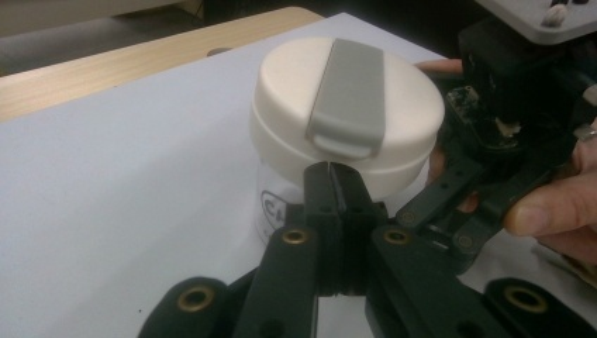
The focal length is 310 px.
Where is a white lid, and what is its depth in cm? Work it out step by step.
Position in the image: (348, 99)
Edges: (254, 101), (435, 131)
Apparent span = √((435 − 254)² + (131 − 101)²) = 183 px
Real span ≈ 7.0 cm
Distance = focal length × real span / apparent span = 310 × 7.0 / 183 = 11.9 cm
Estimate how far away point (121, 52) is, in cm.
36.6
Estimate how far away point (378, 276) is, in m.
0.068
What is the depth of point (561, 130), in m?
0.123
